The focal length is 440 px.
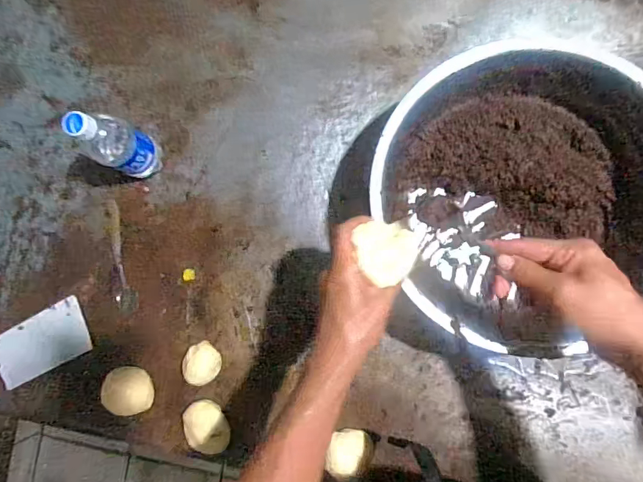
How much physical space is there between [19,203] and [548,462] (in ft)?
2.75

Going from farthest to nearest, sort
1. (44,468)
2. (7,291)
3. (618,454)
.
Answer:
(44,468) > (7,291) > (618,454)

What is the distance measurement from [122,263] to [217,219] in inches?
6.23

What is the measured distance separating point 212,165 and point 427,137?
306 mm

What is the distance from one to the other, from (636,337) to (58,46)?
811 mm

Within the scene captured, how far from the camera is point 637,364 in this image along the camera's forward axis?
34.7 centimetres

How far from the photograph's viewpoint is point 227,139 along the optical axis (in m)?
0.64

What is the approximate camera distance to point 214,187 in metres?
0.65

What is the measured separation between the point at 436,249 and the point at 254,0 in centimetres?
45.3

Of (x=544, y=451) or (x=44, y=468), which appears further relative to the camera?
(x=44, y=468)

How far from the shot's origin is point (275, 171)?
2.091 feet

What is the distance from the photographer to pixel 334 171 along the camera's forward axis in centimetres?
64.1

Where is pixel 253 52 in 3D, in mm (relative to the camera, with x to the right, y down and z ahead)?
(-100, -277, 652)

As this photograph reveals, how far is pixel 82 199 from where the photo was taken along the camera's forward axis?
0.67 metres

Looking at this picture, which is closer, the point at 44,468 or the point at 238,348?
the point at 238,348

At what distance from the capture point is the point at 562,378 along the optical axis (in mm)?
589

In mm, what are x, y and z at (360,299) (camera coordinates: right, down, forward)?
(37, 56, 423)

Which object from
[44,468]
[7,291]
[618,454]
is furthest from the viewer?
[44,468]

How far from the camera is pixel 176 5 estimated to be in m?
0.65

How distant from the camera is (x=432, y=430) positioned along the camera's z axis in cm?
59.8

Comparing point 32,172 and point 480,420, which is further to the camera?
point 32,172

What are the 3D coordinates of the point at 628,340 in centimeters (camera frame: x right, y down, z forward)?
(24.0, 7.8, 34.9)

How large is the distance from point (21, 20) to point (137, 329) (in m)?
0.51
